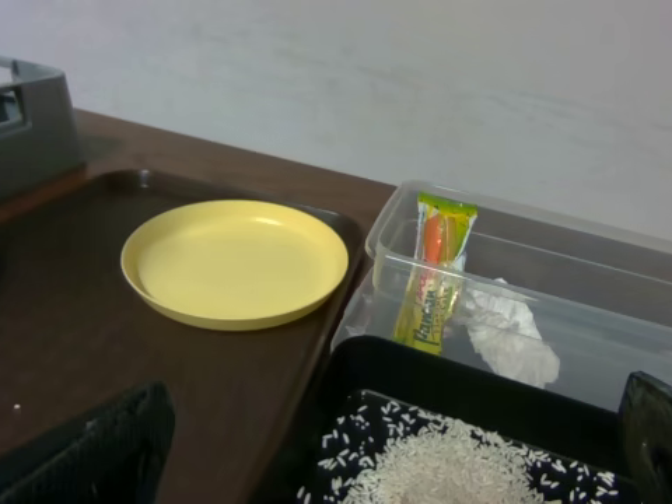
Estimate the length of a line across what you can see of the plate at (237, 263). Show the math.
Real size ≈ 18.0 cm
Edges: (122, 265), (347, 265)
Size in the image = 347 − 122 = 225 px
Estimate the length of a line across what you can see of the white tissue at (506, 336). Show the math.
Real size ≈ 4.5 cm
Edges: (479, 353), (533, 321)
Size in the image = √((533 − 479)² + (353 − 321)²) = 63 px
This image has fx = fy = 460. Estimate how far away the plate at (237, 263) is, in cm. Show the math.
Distance from the camera = focal length × real size ÷ size in the image = 460 × 18.0 ÷ 225 = 36.8 cm
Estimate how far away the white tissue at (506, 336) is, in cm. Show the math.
Distance from the camera = focal length × real size ÷ size in the image = 460 × 4.5 ÷ 63 = 32.9 cm
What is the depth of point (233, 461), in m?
0.252
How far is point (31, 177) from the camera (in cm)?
46.8
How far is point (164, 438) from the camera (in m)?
0.093
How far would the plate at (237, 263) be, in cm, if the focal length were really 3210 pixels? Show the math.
Distance from the camera = focal length × real size ÷ size in the image = 3210 × 18.0 ÷ 225 = 256.8 cm
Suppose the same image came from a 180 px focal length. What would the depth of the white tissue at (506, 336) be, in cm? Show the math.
Distance from the camera = focal length × real size ÷ size in the image = 180 × 4.5 ÷ 63 = 12.9 cm
